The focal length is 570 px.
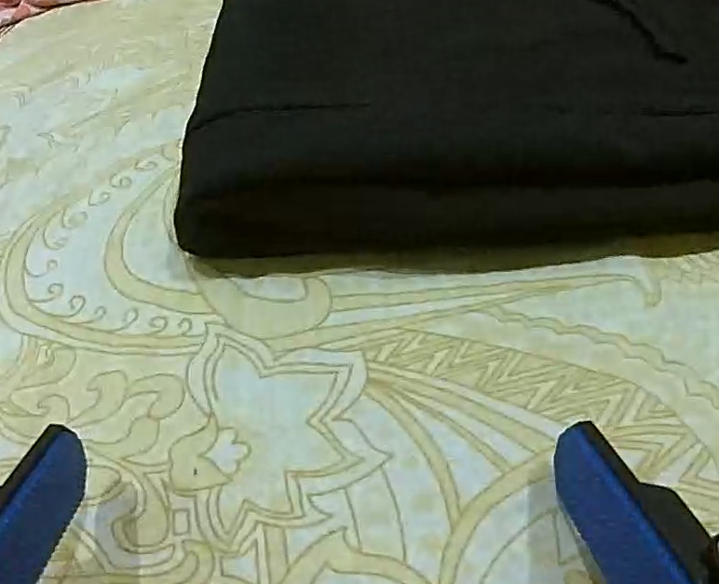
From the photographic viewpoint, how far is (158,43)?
28.4 centimetres

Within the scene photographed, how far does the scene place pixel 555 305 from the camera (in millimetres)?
157

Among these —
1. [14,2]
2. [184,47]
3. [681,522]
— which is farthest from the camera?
[14,2]

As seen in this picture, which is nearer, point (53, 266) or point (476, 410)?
point (476, 410)

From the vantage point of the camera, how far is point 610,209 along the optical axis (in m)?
0.159

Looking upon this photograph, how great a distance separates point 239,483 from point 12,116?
23.1cm

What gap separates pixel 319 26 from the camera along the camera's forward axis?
0.707ft

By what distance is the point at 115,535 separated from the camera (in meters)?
0.114

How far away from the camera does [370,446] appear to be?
0.130m

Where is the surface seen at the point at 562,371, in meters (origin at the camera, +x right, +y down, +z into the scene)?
(0.053, 0.021, 0.142)

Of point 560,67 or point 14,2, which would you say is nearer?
point 560,67

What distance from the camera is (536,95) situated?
0.623ft

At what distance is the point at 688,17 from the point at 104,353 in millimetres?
314

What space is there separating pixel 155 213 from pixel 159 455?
91 millimetres

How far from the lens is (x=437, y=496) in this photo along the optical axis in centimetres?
12.2

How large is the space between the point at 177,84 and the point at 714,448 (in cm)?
25.5

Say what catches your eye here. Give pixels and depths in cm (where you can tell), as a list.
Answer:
- patterned yellow bedsheet (325, 391): 14.1 cm
- black pants (521, 102)

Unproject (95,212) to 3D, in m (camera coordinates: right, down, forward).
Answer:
(-0.094, -0.028, 0.188)
